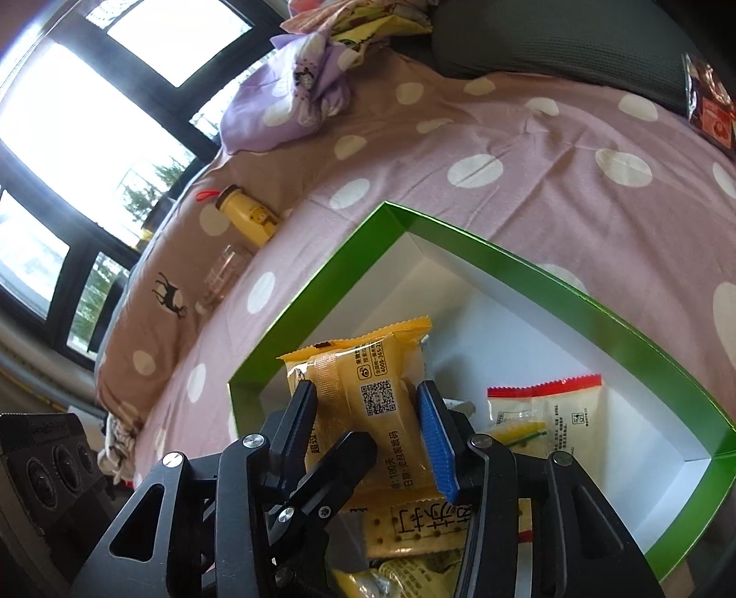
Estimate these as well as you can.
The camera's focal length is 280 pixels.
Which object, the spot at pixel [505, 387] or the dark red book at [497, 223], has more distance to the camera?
I don't see a dark red book.
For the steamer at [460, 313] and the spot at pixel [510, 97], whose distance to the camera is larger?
I can't spot any steamer.
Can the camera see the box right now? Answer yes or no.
yes
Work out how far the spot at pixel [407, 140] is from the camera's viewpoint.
~39.4 centimetres
